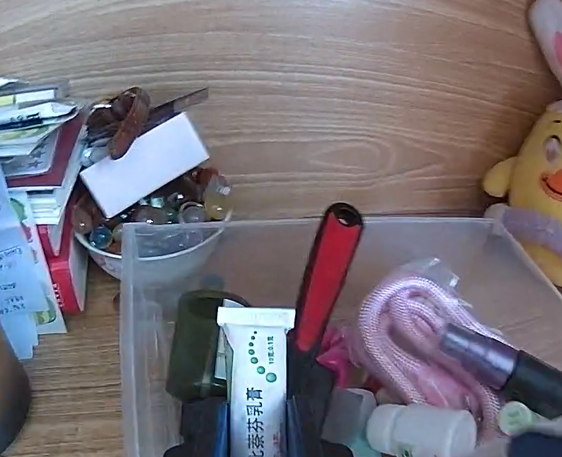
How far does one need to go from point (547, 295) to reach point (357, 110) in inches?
8.15

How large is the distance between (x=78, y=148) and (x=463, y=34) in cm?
31.9

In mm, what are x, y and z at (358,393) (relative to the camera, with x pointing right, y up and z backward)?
(42, -86, -211)

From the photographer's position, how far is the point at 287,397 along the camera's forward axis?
11.5 centimetres

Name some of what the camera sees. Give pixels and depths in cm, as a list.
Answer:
- ointment tube (255,431): 10.8 cm

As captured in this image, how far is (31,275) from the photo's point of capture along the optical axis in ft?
0.703

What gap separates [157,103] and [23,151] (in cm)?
14.9

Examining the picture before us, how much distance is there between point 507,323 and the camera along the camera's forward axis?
0.271m

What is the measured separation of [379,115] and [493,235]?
139 mm

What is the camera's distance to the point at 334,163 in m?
0.368

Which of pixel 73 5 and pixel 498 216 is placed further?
pixel 498 216

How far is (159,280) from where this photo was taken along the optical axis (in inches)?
9.72

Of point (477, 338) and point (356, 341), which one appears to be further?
point (356, 341)

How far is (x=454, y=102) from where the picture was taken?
1.194ft

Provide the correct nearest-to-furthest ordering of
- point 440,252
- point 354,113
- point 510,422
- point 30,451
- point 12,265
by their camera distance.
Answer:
point 510,422 < point 30,451 < point 12,265 < point 440,252 < point 354,113

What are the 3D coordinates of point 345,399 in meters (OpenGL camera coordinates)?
(0.032, -0.082, -0.194)

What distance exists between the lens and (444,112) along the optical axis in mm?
368

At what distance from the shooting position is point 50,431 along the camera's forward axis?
0.618 ft
